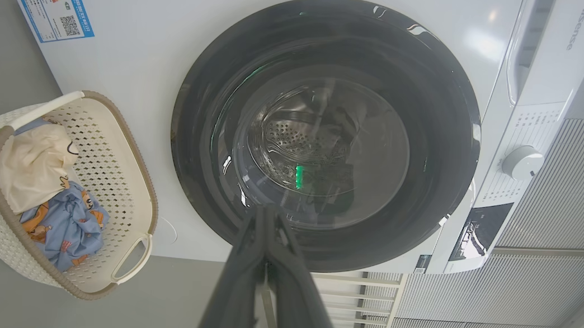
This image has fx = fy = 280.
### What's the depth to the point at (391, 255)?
Approx. 52.2 centimetres.

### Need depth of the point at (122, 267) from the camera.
Approx. 45.0 centimetres.

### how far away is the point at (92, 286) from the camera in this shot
Approx. 39.8 centimetres.

